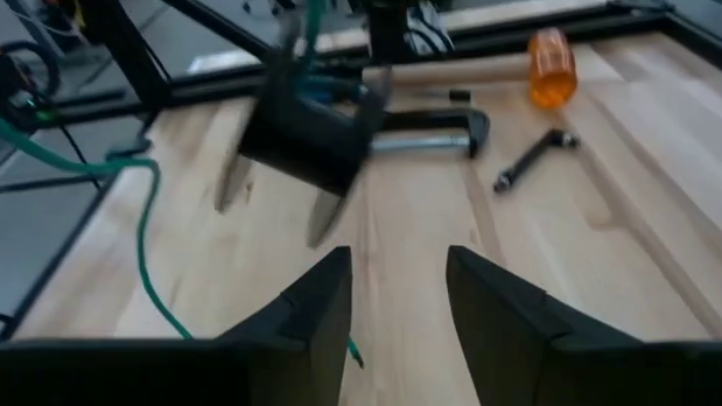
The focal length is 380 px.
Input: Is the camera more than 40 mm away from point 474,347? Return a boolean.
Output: True
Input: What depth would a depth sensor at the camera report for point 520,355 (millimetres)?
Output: 66
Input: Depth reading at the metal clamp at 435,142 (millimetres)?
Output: 397
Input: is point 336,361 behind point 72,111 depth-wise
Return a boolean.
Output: False
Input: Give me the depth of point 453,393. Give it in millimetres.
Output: 236
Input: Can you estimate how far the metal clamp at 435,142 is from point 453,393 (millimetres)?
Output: 245
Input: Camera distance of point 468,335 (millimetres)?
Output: 89
